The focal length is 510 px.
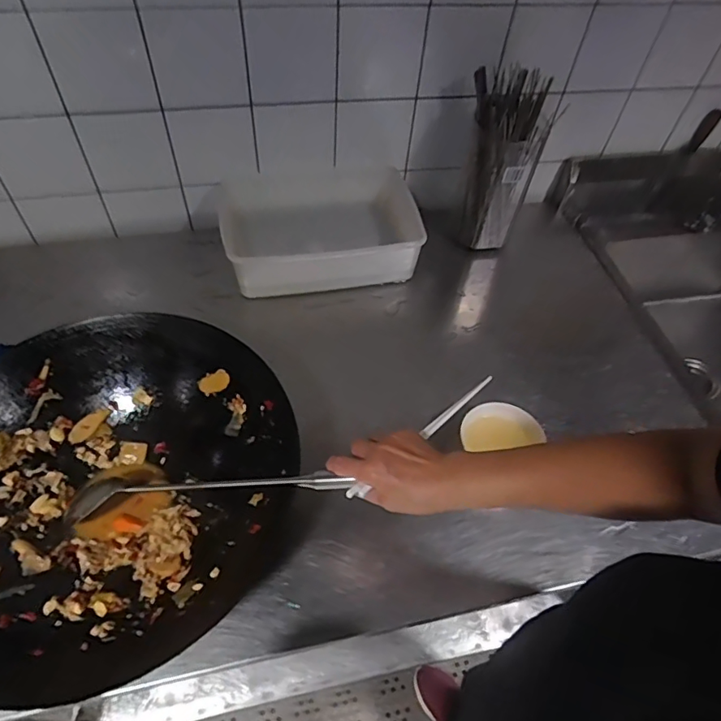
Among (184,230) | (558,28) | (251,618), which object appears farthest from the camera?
(184,230)

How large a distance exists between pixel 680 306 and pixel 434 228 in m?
0.506

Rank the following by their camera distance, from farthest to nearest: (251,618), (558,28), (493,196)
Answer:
(493,196) > (558,28) > (251,618)

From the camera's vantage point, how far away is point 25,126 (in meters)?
0.723

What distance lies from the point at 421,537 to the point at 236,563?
23.6 centimetres

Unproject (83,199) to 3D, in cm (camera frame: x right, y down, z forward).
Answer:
(-45.0, -26.2, 83.4)

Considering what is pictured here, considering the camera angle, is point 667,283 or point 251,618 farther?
point 667,283

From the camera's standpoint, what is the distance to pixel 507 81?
75.5 cm

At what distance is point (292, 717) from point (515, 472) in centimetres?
91.4

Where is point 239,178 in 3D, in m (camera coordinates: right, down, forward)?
(-0.206, -0.311, 0.877)

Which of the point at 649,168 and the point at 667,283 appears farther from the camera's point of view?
the point at 667,283

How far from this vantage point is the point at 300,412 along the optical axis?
761mm

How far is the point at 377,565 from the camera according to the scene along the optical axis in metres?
0.637

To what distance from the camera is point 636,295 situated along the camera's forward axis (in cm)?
97.0

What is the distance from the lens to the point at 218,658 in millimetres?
564

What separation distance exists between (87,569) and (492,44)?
84.7 cm

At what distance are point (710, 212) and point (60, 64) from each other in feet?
3.225

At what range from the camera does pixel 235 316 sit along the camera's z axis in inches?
33.65

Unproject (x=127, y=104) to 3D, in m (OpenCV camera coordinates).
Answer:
(-0.336, -0.370, 0.743)

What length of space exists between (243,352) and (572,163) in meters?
0.636

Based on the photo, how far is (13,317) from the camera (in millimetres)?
799

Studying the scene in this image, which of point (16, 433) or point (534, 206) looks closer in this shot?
point (16, 433)

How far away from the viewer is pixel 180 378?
2.287 feet
